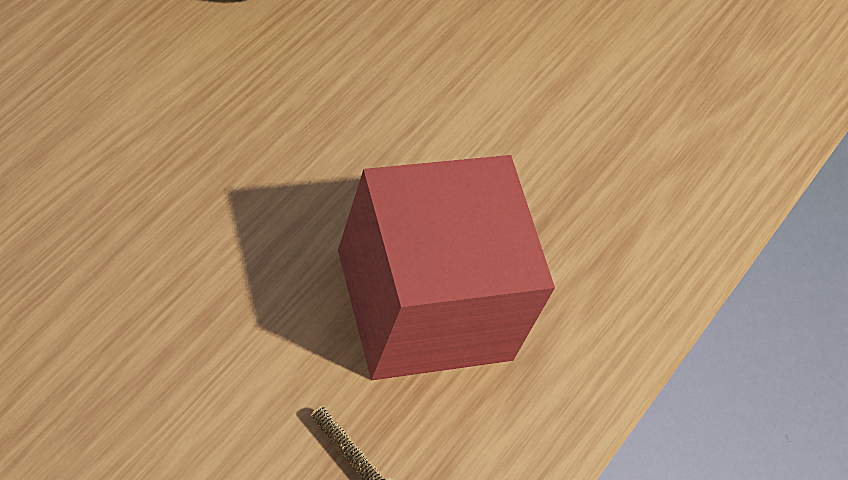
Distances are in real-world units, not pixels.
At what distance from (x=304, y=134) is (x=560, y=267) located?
0.11 metres

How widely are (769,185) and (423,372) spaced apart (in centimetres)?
17.3

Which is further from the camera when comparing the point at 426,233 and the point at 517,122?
the point at 517,122

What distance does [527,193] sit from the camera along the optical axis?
0.57 m

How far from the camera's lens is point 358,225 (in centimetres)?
51.3

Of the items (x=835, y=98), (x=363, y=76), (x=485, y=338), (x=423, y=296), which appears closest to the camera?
(x=423, y=296)

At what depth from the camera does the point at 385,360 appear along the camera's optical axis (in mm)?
507

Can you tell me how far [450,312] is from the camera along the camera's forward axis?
1.600ft

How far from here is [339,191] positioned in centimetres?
55.7

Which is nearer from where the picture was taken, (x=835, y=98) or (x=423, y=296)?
(x=423, y=296)

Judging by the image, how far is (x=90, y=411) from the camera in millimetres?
492

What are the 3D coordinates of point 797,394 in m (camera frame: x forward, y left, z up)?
(1.328, -0.330, -0.137)

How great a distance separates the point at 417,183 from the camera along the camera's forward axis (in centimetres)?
50.1

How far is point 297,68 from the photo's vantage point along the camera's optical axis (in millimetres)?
583

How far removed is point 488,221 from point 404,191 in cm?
3.0

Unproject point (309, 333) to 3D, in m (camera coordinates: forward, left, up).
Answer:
(0.524, 0.040, -0.033)

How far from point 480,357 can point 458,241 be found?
0.05 m
